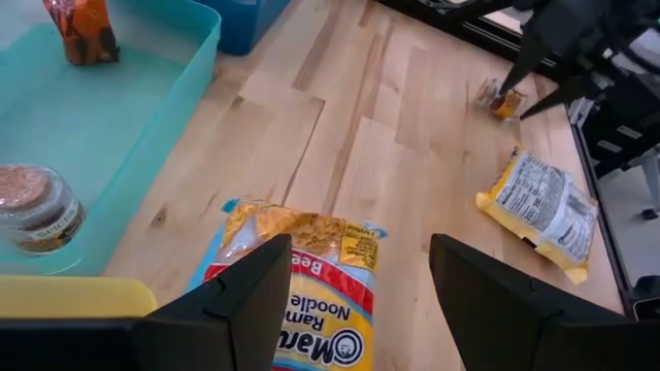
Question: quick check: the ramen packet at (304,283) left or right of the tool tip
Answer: left

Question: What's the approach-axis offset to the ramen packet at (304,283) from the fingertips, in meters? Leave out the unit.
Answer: 0.080

